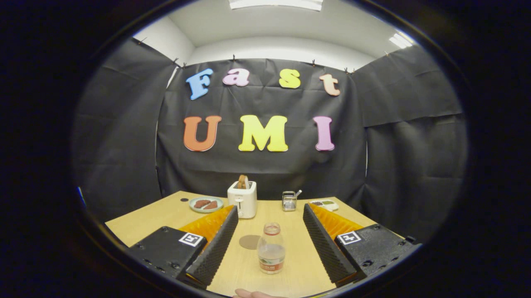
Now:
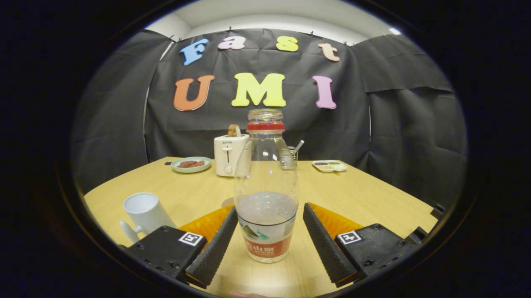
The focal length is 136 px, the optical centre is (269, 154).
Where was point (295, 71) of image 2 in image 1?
[297, 112]
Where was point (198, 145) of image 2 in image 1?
[209, 184]
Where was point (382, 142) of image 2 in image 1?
[377, 175]
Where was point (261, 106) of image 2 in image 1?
[265, 151]
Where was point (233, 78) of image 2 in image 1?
[239, 120]
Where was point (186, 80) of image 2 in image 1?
[195, 118]
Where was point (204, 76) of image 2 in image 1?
[212, 116]
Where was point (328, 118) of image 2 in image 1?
[327, 158]
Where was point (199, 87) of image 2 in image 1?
[208, 128]
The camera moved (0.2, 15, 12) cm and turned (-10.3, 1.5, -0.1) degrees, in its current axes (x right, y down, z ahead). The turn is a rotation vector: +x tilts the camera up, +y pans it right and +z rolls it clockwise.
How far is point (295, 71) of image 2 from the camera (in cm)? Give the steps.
Same point in image 1: (297, 112)
Lens distortion: too large to triangulate
Depth by eye ≈ 78.9 cm
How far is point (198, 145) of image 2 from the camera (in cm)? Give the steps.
Same point in image 1: (209, 184)
Lens distortion: too large to triangulate
Depth by eye ≈ 81.2 cm
